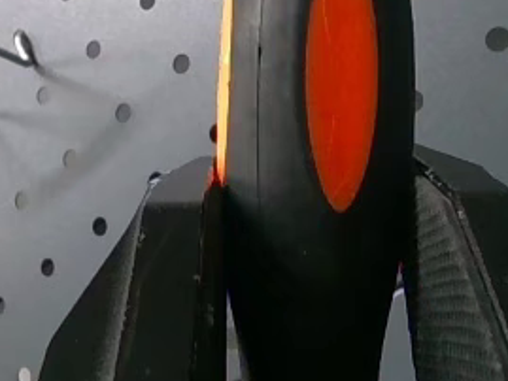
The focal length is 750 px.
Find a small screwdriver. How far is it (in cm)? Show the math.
Pixel: (314, 148)
Edge pixels: (223, 206), (412, 206)
Span in pixels = 412 - 223 = 189 px
Real span ≈ 2.2 cm
Distance = focal length · real span / span in pixels = 750 · 2.2 / 189 = 8.7 cm
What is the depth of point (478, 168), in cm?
8.6
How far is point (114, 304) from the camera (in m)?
0.070
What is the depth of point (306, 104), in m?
0.082
